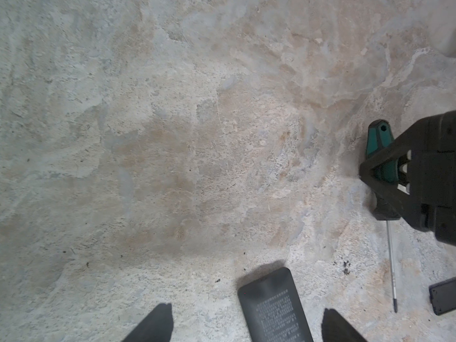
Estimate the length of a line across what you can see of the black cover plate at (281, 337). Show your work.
True size: about 4.5 cm
Edge pixels: (250, 335), (305, 318)
Apparent size = sqrt((305 - 250)^2 + (335 - 318)^2) = 58 px
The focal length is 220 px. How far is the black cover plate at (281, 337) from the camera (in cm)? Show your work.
Depth = focal length * true size / apparent size = 220 * 4.5 / 58 = 17.1 cm
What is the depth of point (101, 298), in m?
0.146
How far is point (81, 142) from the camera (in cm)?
15.6
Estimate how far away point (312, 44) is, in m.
0.217
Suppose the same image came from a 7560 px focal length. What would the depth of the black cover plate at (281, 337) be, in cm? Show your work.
Depth = focal length * true size / apparent size = 7560 * 4.5 / 58 = 586.6 cm
